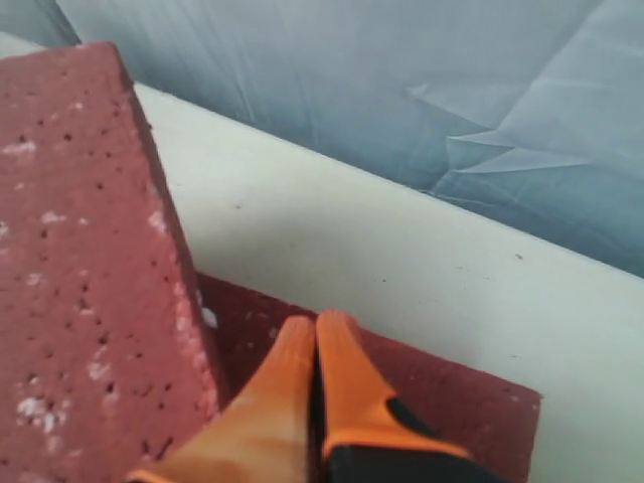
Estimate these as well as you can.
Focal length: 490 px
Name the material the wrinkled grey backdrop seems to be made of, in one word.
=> Fabric
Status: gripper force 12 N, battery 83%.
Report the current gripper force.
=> The gripper force is 12 N.
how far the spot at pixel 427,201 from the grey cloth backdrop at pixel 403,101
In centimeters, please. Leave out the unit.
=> 5.9
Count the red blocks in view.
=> Two red blocks.
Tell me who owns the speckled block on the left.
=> Can't tell from a photo.
